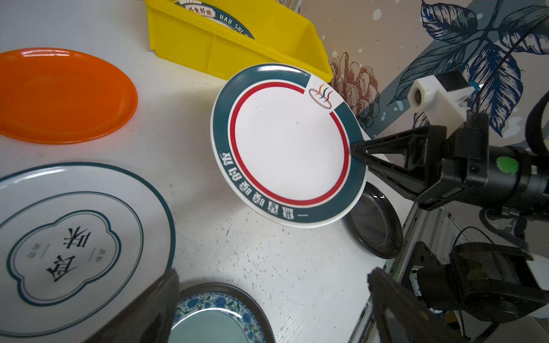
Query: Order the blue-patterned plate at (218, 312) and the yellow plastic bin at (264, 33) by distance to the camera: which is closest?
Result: blue-patterned plate
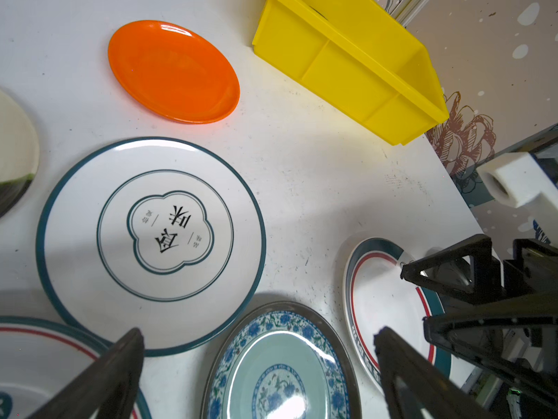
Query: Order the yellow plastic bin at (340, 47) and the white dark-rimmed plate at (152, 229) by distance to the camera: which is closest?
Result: white dark-rimmed plate
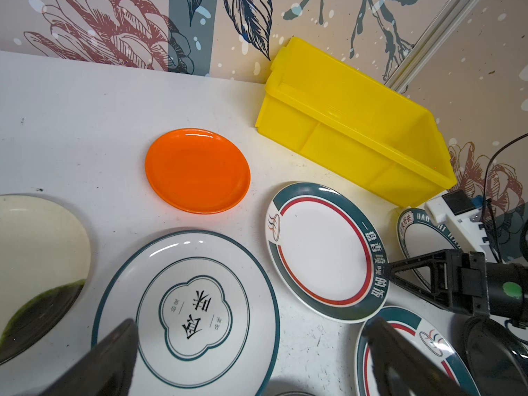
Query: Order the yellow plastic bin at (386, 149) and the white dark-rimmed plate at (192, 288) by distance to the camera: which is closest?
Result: white dark-rimmed plate
